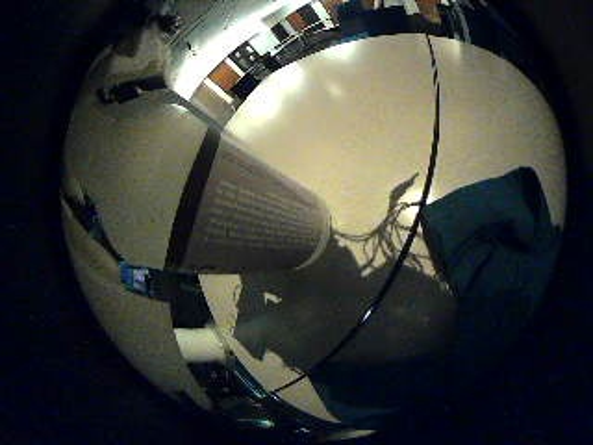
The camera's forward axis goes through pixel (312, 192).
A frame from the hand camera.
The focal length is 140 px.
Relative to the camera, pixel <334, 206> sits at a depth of 5.2 inches.
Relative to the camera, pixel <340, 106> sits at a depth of 7.6 inches.
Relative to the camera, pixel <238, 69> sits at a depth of 149.2 inches.
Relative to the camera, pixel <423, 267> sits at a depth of 3.0 inches.
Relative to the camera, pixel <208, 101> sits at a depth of 116.5 inches.
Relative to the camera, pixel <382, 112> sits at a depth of 5.9 inches.
